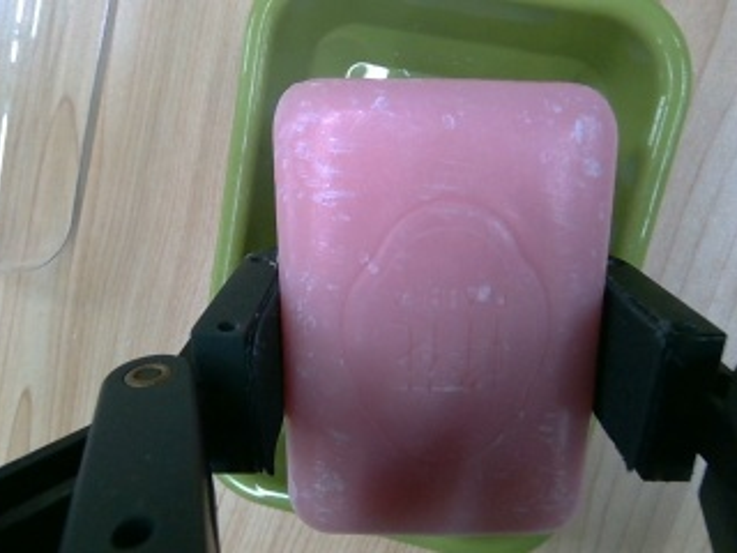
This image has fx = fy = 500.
camera range to the point at (671, 35) (metres) = 0.094
the point at (546, 79) z distance from camera (metres) = 0.111
which farther the green dish located at (491, 56) vs the pink soap located at (441, 312) = green dish
camera range to the point at (171, 466) (metres) = 0.054
